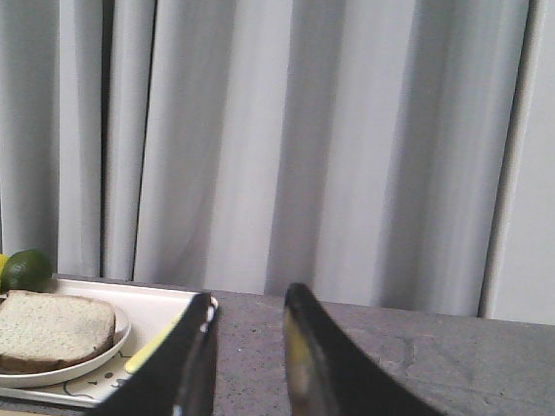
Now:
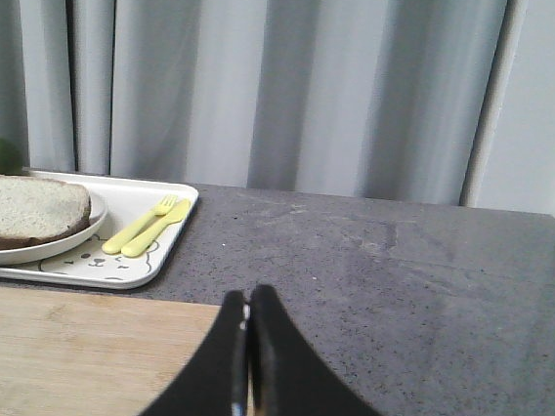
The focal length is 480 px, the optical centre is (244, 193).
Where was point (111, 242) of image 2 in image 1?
[134, 361]
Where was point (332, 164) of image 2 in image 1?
[348, 272]
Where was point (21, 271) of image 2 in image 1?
[48, 395]
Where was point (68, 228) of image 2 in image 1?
[94, 349]
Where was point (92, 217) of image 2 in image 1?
[116, 333]
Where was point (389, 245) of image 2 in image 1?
[407, 364]
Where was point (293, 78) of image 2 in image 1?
[308, 191]
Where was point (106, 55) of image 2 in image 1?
[135, 171]
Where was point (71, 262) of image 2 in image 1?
[95, 382]
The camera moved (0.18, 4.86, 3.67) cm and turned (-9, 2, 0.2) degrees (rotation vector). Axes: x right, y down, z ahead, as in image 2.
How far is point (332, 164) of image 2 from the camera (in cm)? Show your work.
In image 1: (348, 272)
Lens distortion: small
With the camera's turn undone = (348, 272) rotated by (9, -2, -0.2) degrees = (329, 195)
Parallax in y = 195 - 164 = 31 px
Pixels from centre = 195 - 193 = 2 px
Depth = (focal length * move down - pixels from centre * move ahead) / parallax = (480 * 4.86 - 2 * 3.67) / 31 = (2332.8 - 7.34) / 31 = 2325.46 / 31 = 75.0 cm
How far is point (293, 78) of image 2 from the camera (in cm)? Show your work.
In image 1: (308, 191)
Lens distortion: small
With the camera's turn undone = (308, 191) rotated by (9, -2, -0.2) degrees = (292, 115)
Parallax in y = 115 - 78 = 37 px
Pixels from centre = 115 - 193 = -78 px
Depth = (focal length * move down - pixels from centre * move ahead) / parallax = (480 * 4.86 - (-78) * 3.67) / 37 = (2332.8 - (-286.26)) / 37 = 2619.06 / 37 = 70.8 cm
